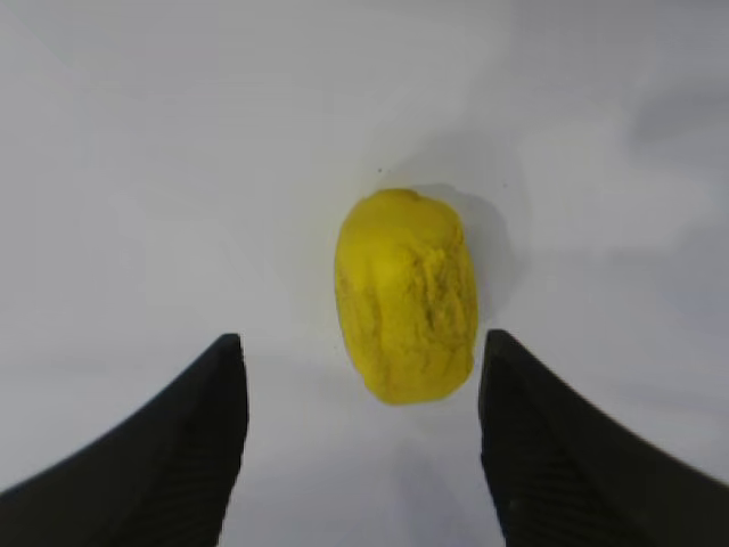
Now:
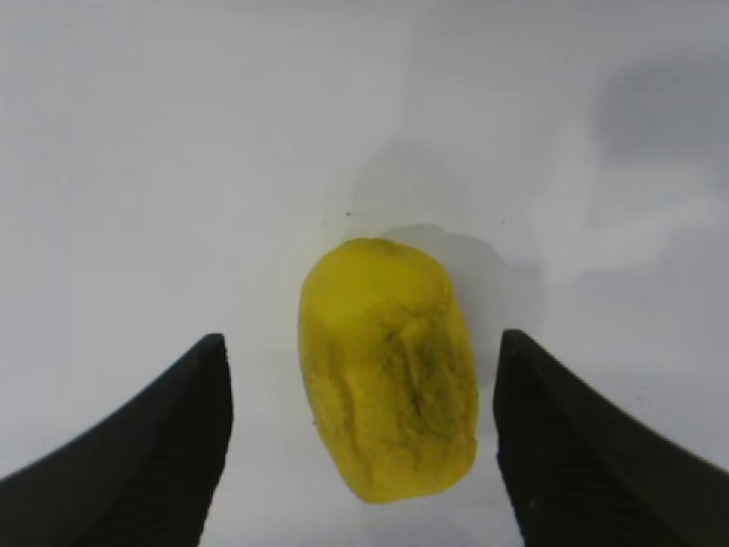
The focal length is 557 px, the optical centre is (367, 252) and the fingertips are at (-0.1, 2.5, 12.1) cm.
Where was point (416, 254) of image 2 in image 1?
[436, 202]
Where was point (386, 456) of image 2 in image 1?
[404, 358]
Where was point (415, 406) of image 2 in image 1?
[429, 320]
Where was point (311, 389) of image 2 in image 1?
[345, 305]
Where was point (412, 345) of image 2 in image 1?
[431, 272]
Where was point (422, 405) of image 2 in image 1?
[434, 319]
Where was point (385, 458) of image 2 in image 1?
[403, 360]
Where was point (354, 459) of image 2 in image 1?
[378, 360]
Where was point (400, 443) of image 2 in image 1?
[415, 349]
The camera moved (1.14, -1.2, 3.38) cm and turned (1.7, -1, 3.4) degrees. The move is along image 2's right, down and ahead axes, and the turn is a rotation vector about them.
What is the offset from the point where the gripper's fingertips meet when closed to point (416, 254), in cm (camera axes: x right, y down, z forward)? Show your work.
Match in image 1: (436, 202)
Lens distortion: small
With the camera's turn undone = (436, 202) rotated by (-1.7, 1, -3.4) degrees = (443, 214)
Shift in y = 214 - 254 = -40 px
Pixels from centre = 214 - 252 = -38 px
Depth = (focal length * move down - pixels from centre * move ahead) / shift = (557 * (-1.2) - (-38) * 3.38) / (-40) = (-668.4 - (-128.44)) / (-40) = -539.96 / (-40) = 13.5 cm
Right of the camera = (x - centre x) * depth / focal length = (416 - 367) * 13.5 / 557 = 1.2 cm
Down from the camera = (y - centre y) * depth / focal length = (254 - 252) * 13.5 / 557 = 0.0 cm
Offset = (right, down, depth) - fingertips = (1.2, 0.0, 13.5) - (-0.1, 2.5, 12.1) = (1.3, -2.5, 1.4) cm
Between the fingers? no
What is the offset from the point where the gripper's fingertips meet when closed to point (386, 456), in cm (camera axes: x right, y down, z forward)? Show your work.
Match in image 1: (404, 358)
Lens distortion: small
With the camera's turn undone = (404, 358) rotated by (-1.7, 1, -3.4) degrees = (421, 373)
Shift in y = 373 - 456 = -83 px
Pixels from centre = 373 - 252 = 121 px
Depth = (focal length * move down - pixels from centre * move ahead) / shift = (557 * (-1.2) - 121 * 3.38) / (-83) = (-668.4 - 408.98) / (-83) = -1077.38 / (-83) = 13.0 cm
Right of the camera = (x - centre x) * depth / focal length = (386 - 367) * 13.0 / 557 = 0.4 cm
Down from the camera = (y - centre y) * depth / focal length = (456 - 252) * 13.0 / 557 = 4.8 cm
Offset = (right, down, depth) - fingertips = (0.4, 4.8, 13.0) - (-0.1, 2.5, 12.1) = (0.5, 2.3, 0.9) cm
Between the fingers? no
